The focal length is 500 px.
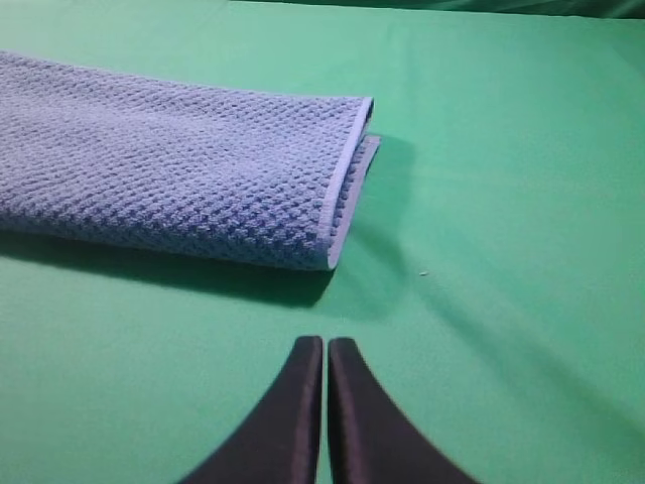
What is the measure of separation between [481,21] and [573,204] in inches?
13.16

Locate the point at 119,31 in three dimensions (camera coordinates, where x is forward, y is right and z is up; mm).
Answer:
(611, -245, 241)

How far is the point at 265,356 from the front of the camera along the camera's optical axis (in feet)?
0.851

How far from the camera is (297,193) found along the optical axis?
294 millimetres

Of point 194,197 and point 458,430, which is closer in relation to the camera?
point 458,430

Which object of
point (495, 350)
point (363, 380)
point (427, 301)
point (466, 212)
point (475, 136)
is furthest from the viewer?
point (475, 136)

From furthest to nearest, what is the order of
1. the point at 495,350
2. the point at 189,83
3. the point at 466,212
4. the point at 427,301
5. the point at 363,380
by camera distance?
1. the point at 189,83
2. the point at 466,212
3. the point at 427,301
4. the point at 495,350
5. the point at 363,380

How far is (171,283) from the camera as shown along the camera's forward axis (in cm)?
29.9

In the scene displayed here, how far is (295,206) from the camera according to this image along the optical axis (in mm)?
288

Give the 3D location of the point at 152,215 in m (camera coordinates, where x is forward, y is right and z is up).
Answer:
(0.298, -0.100, 0.009)

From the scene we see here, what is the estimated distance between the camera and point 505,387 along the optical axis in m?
0.241

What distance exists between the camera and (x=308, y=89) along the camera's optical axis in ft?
1.573

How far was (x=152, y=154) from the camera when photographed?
1.120ft

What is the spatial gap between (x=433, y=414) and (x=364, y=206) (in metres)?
0.154

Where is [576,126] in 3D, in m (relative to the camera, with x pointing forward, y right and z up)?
(0.411, 0.209, 0.085)

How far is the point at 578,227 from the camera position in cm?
32.1

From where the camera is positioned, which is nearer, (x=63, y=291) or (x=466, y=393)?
(x=466, y=393)

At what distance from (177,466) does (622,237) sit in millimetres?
284

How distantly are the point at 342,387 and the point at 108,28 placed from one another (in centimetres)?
65.0

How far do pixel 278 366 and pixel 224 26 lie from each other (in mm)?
484

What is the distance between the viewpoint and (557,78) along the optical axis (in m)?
0.473

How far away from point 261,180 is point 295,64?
259 mm

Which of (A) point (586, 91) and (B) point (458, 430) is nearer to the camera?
(B) point (458, 430)
